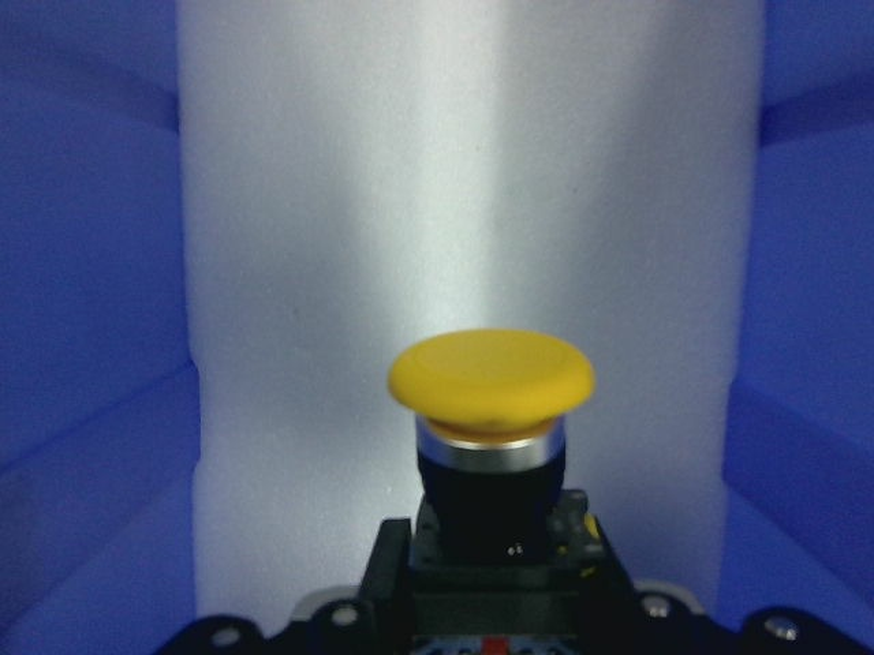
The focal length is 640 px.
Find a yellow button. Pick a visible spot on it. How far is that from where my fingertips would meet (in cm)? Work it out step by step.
Where the fingertips would meet: pixel (486, 556), depth ≈ 16.0 cm
Yellow button: pixel (478, 381), depth ≈ 12.5 cm
Forward = object depth - fingertip depth = 12.5 - 16.0 = -3.5 cm
Right of the fingertips ≈ -0.4 cm
Down from the fingertips ≈ -4.7 cm
Total distance = sqrt(forward^2 + right^2 + down^2) = sqrt((-3.5)^2 + (-0.4)^2 + (-4.7)^2) = 5.9 cm
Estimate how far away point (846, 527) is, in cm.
14.7
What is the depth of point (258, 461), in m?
0.208
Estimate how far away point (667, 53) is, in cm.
18.8
